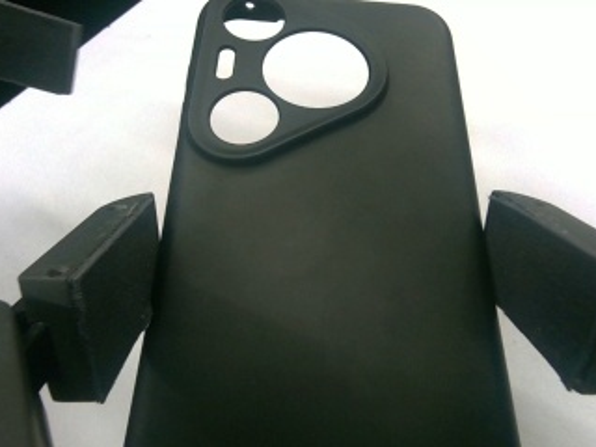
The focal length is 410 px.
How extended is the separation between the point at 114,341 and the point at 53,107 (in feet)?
1.099

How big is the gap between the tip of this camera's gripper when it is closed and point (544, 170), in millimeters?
120

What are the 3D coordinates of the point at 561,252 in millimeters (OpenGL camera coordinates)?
(47, -5, -73)

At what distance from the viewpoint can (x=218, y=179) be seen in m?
0.091

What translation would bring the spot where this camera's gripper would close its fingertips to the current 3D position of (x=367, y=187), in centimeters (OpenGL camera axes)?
(0.9, 1.5, 2.1)

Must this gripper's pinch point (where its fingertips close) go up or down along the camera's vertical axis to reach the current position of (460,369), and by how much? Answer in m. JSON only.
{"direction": "down", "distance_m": 0.021}

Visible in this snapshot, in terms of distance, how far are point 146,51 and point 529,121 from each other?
306 mm

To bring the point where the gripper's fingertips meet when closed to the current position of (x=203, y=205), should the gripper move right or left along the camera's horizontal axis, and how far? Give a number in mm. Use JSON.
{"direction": "left", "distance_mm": 28}

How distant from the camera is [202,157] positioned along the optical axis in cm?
9.4

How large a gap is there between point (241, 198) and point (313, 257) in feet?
0.068

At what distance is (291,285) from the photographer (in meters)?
0.082

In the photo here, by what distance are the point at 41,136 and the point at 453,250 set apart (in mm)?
329

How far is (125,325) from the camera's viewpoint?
0.074 metres

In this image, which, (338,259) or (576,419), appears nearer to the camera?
(338,259)

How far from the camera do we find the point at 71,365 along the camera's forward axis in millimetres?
64

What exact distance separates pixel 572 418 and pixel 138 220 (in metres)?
0.133

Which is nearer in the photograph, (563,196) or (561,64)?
(563,196)

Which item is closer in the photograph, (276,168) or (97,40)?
(276,168)

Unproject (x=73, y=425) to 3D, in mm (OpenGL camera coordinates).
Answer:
(-90, -81, -160)

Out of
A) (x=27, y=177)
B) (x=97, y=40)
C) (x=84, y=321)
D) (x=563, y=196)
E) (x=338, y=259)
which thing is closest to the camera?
(x=84, y=321)

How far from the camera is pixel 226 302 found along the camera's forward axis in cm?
8.1

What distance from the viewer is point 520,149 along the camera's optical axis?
0.184 m

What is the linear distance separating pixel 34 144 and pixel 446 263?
328 mm

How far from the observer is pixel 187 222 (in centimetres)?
8.7

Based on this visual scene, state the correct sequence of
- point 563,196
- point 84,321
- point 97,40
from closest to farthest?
point 84,321 → point 563,196 → point 97,40

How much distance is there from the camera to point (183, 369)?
78mm

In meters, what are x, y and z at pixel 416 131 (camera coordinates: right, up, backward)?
(0.028, 0.022, -0.098)
